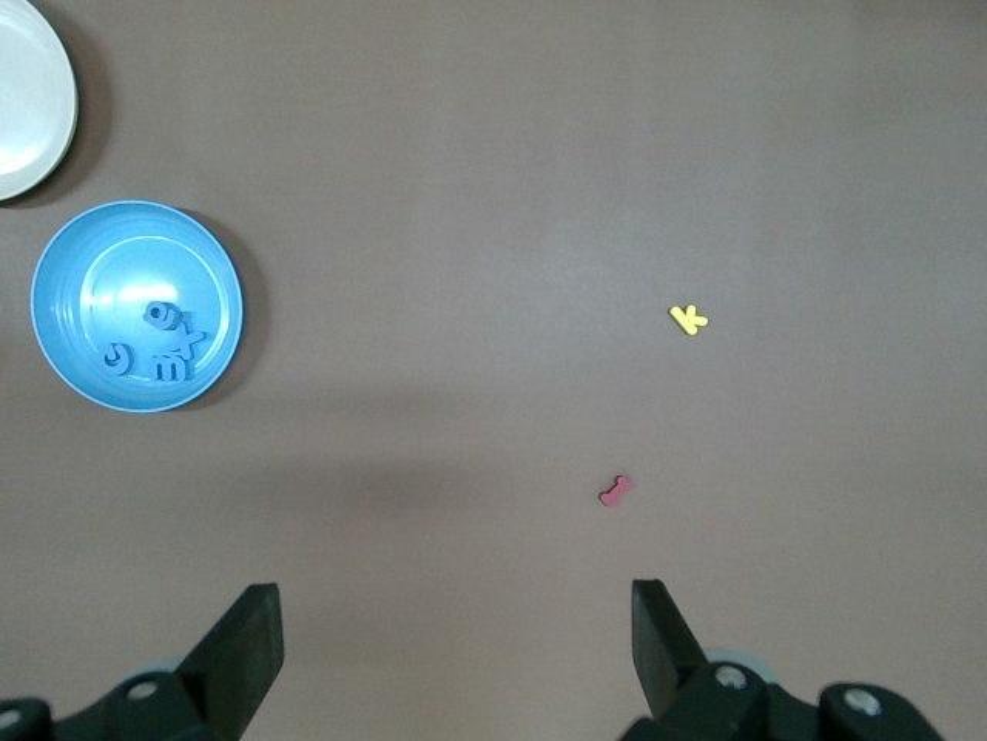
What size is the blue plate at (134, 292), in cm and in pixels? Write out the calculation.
Real size ≈ 19.7 cm
Edge pixels: (137, 201), (137, 411)
Size in pixels = 411 - 201 = 210 px
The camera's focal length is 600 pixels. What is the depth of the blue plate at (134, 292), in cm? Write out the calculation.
Distance = focal length × real size / size in pixels = 600 × 19.7 / 210 = 56.3 cm
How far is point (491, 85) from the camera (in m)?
0.57
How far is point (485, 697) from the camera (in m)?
0.61
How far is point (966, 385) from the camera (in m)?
0.59
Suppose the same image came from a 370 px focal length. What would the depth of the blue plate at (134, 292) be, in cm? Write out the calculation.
Distance = focal length × real size / size in pixels = 370 × 19.7 / 210 = 34.7 cm
